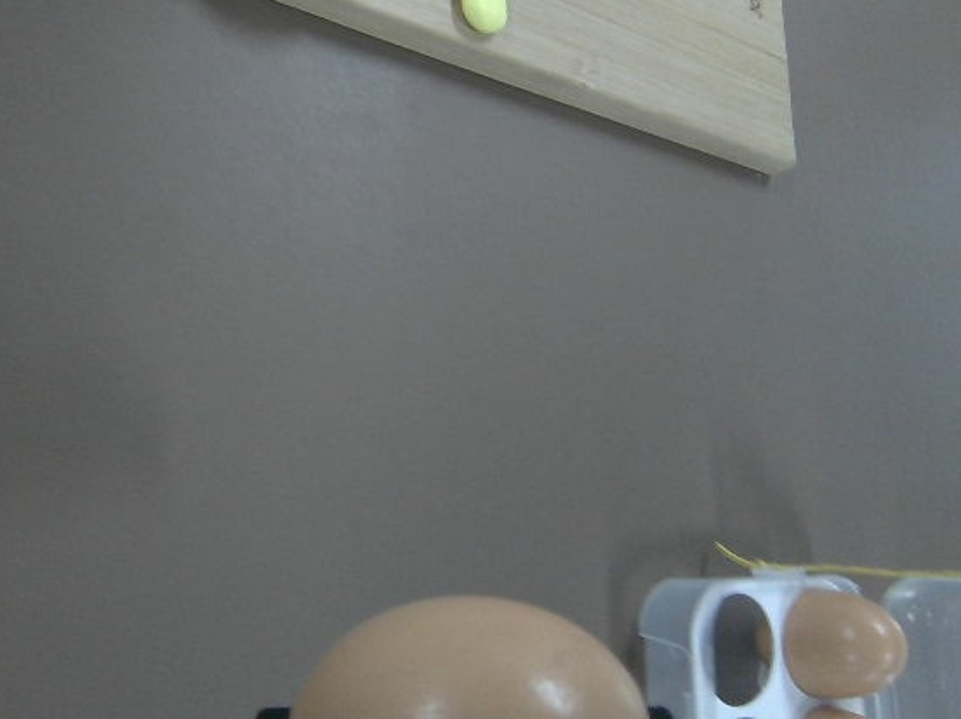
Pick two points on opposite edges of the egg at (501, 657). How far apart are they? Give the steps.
True size ~ 5.4 cm
Opposite edges: (325, 657), (614, 657)
Size in pixels = 614 - 325 = 289 px
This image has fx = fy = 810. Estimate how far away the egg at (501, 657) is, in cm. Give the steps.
Depth = focal length * true size / size in pixels = 810 * 5.4 / 289 = 15.1 cm
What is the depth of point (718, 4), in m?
0.434
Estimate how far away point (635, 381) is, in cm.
36.6
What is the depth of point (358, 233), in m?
0.316
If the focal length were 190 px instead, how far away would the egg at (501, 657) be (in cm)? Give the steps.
Depth = focal length * true size / size in pixels = 190 * 5.4 / 289 = 3.6 cm
